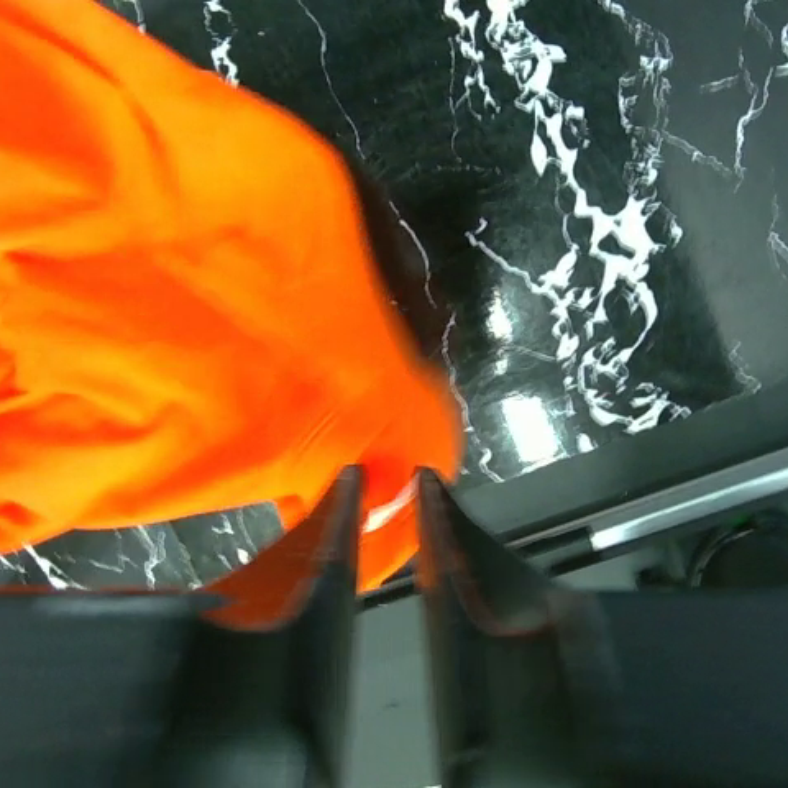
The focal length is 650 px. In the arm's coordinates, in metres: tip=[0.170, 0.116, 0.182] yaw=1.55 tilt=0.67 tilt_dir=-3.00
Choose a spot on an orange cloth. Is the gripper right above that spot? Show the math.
Orange cloth: at (132, 324)
Going straight down, the gripper lands at: (439, 368)
Gap right in the picture ≈ -0.144 m
Gap up in the picture ≈ 0.024 m
Picture right, in the arm's axes = (cos(yaw), sin(yaw)) = (cos(1.55), sin(1.55)) = (0.021, 1.000)
Picture up, in the arm's axes = (-sin(yaw), cos(yaw)) = (-1.000, 0.021)
Move = gap right * picture right + gap up * picture up = -0.144 * (0.021, 1.000) + 0.024 * (-1.000, 0.021) = (-0.027, -0.143) m
New position = tip + move = (0.170, 0.116) + (-0.027, -0.143) = (0.143, -0.027) m
Distance to move = sqrt((-0.027)^2 + (-0.143)^2) = 0.146 m
Lined up (within 0.02 m)? 0.146 >= 0.02, so no
